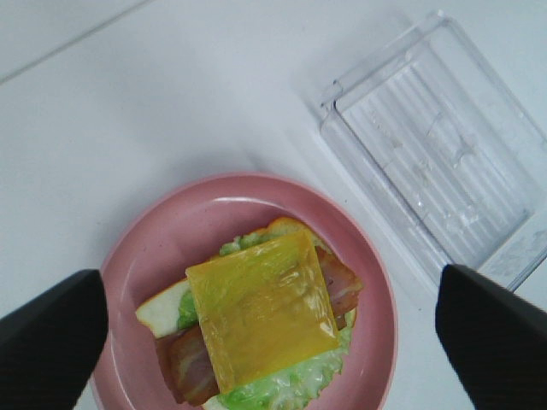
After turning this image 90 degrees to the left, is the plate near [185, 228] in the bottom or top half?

Bottom.

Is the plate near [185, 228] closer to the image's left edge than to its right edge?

Yes.

